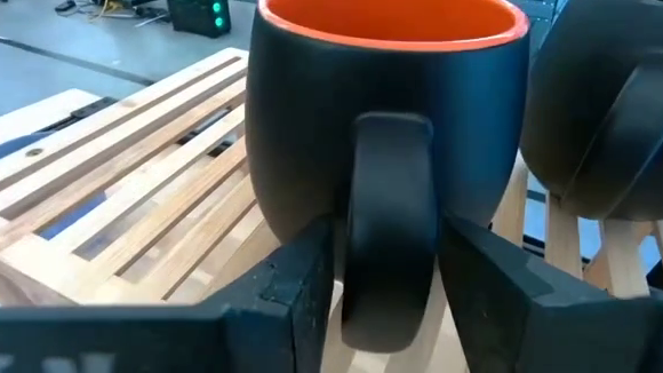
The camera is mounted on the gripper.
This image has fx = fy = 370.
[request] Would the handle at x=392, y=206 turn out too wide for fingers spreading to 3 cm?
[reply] no
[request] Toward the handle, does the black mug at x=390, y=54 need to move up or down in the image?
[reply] down
